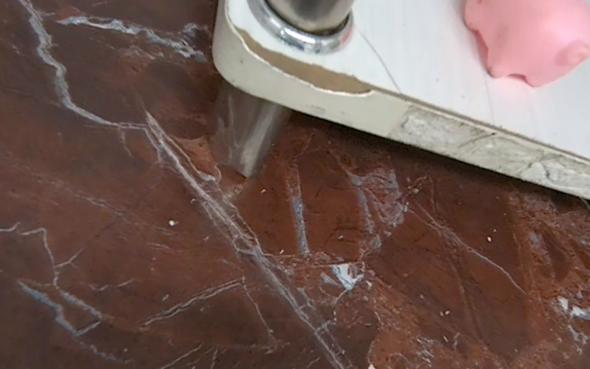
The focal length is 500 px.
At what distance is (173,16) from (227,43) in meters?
0.093

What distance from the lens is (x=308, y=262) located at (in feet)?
0.594

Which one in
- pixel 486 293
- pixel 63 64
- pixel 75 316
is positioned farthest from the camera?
pixel 486 293

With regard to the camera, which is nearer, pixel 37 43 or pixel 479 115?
pixel 479 115

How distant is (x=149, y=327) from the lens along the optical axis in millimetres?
148

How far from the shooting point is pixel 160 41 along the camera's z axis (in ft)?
0.675

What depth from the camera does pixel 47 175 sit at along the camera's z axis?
0.160 meters

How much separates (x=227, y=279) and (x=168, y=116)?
6.3 centimetres

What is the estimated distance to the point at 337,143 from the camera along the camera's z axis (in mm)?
216

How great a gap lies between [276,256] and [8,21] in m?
0.125

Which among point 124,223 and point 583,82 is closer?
point 124,223

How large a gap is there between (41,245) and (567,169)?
16.7cm

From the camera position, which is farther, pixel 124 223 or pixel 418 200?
pixel 418 200

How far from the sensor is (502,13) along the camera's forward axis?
0.511 ft

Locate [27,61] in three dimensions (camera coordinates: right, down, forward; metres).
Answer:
(-0.094, -0.040, 0.179)

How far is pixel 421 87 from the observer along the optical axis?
14.6cm

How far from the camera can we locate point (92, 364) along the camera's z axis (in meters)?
0.137

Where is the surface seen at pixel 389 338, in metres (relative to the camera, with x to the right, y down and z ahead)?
(0.034, 0.053, 0.178)

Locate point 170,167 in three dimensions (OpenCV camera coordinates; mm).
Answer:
(-45, -5, 179)

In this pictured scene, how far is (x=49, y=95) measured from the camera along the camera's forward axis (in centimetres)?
17.5

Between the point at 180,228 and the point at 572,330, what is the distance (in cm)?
17.3

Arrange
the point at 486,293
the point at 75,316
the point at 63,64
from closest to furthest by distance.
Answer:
the point at 75,316 < the point at 63,64 < the point at 486,293

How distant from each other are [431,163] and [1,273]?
0.176 m
